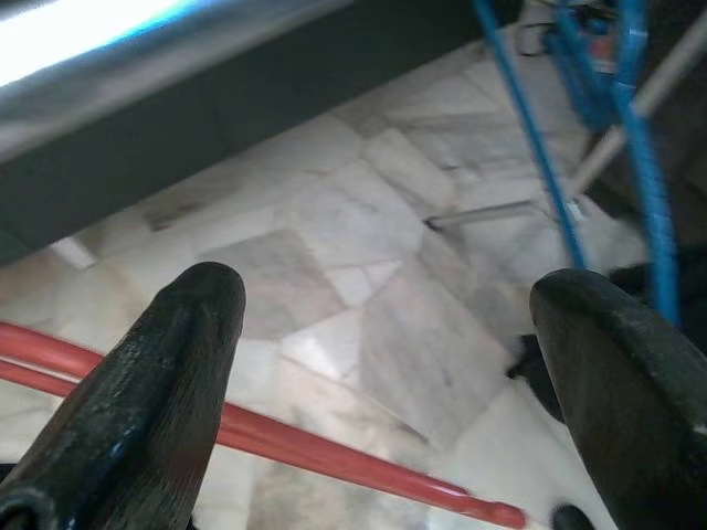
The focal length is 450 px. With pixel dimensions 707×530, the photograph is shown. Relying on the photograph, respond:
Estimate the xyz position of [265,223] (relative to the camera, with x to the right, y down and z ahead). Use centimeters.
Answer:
(-21.0, -8.8, 101.5)

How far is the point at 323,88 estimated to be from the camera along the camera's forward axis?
847 millimetres

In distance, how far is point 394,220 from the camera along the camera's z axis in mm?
1015

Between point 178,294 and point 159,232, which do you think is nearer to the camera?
point 178,294

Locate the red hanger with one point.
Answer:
(333, 447)

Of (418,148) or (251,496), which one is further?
(418,148)

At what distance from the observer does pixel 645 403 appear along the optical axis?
6.3 cm

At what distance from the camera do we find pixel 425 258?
972 millimetres

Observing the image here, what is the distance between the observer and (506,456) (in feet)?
2.65

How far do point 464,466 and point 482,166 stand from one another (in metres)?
0.66

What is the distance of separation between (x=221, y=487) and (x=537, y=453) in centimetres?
56.7

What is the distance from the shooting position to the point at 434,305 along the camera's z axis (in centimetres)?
92.8

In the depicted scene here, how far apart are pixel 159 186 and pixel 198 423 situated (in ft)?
2.76

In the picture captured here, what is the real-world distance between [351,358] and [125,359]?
84.2 cm

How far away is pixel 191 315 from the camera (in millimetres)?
72

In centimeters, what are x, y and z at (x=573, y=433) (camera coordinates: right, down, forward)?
(3.9, 3.1, 8.0)

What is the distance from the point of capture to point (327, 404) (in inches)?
33.40

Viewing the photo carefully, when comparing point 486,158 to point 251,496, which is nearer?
point 251,496
